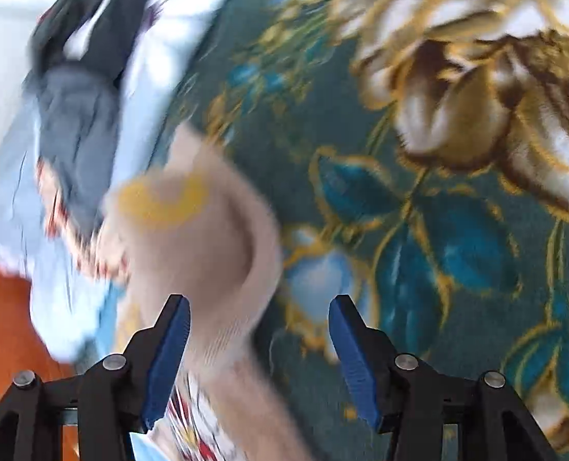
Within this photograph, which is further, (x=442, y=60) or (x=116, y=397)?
(x=442, y=60)

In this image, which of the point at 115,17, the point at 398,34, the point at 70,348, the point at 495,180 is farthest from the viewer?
the point at 70,348

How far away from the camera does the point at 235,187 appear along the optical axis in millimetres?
199

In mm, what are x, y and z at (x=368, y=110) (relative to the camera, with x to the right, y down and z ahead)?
(42, -58, 143)

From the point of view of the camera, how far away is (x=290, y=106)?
18.0 cm

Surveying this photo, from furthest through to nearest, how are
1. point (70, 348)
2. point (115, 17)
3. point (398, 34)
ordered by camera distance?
point (70, 348)
point (115, 17)
point (398, 34)

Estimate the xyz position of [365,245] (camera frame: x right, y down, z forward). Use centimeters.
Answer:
(3.8, 0.7, 14.6)

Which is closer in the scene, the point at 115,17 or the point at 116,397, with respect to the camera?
the point at 116,397

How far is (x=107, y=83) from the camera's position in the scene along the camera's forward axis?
11.97 inches

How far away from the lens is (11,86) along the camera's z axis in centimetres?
94.1

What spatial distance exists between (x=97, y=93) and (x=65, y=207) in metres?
0.206

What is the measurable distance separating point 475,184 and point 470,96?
0.037m

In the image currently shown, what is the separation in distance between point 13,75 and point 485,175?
167.5 centimetres

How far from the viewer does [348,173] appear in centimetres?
15.3

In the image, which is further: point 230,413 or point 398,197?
point 230,413

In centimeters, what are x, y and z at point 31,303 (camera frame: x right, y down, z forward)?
(-59.4, 18.3, 56.1)

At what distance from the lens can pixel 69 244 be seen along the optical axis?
0.437 m

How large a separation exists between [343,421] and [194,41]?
1.055 feet

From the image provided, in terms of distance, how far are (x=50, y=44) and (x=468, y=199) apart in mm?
487

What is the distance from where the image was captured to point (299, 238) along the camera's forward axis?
0.177 meters

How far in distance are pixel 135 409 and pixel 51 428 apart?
2.6 centimetres

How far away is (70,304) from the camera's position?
0.540 m

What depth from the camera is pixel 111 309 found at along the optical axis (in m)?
0.481
